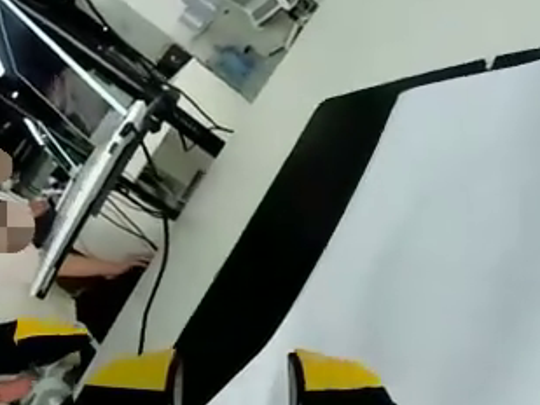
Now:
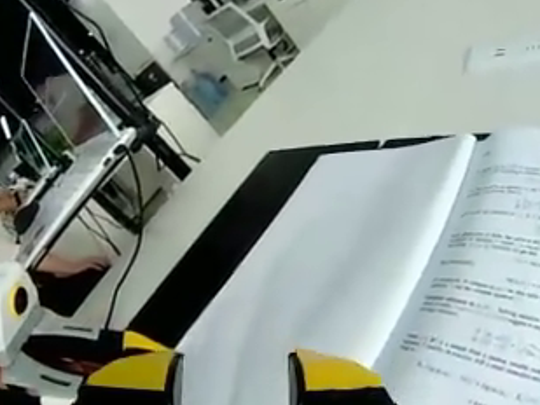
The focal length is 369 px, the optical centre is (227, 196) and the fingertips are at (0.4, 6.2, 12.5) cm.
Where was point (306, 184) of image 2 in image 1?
[394, 127]
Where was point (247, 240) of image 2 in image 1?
[335, 204]
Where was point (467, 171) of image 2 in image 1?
out of view
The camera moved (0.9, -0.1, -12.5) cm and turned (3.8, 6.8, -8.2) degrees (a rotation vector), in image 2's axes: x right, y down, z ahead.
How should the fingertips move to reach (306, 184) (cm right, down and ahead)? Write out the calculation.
Match in image 1: (394, 127)
Lens distortion: too large to triangulate
Estimated depth ≈ 36.9 cm
Right of the camera = (x - centre x) × depth / focal length = (306 - 227) × 36.9 / 369 = 7.9 cm
Down from the camera = (y - centre y) × depth / focal length = (184 - 196) × 36.9 / 369 = -1.2 cm
Offset = (right, down, depth) - fingertips = (7.9, -1.2, 36.9) - (0.4, 6.2, 12.5) = (7.5, -7.4, 24.4) cm
If I closed now, would that point be between the fingertips? no
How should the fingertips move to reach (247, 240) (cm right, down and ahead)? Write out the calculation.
Match in image 1: (335, 204)
Lens distortion: too large to triangulate
Estimated depth ≈ 36.9 cm
Right of the camera = (x - centre x) × depth / focal length = (247 - 227) × 36.9 / 369 = 2.0 cm
Down from the camera = (y - centre y) × depth / focal length = (240 - 196) × 36.9 / 369 = 4.4 cm
Offset = (right, down, depth) - fingertips = (2.0, 4.4, 36.9) - (0.4, 6.2, 12.5) = (1.6, -1.8, 24.4) cm
If I closed now, would that point be between the fingertips? no
